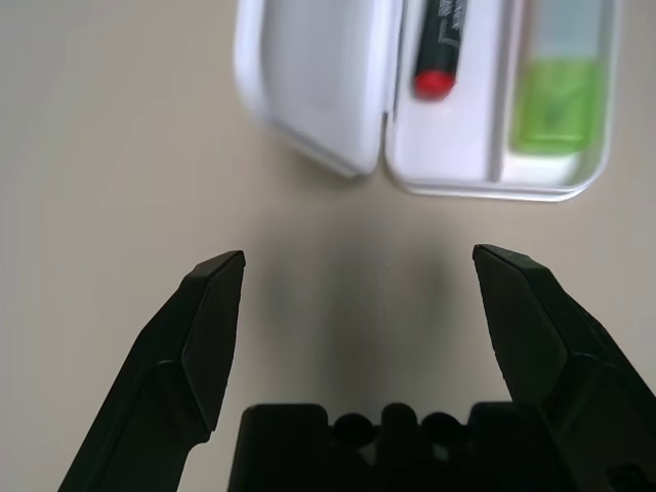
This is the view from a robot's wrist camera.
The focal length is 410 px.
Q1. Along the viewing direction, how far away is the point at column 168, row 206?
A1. 21.1 centimetres.

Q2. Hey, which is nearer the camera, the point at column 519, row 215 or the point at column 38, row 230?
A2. The point at column 519, row 215.

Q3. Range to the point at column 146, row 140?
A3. 21.6 centimetres.

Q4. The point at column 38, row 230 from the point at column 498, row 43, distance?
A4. 25.8 centimetres.

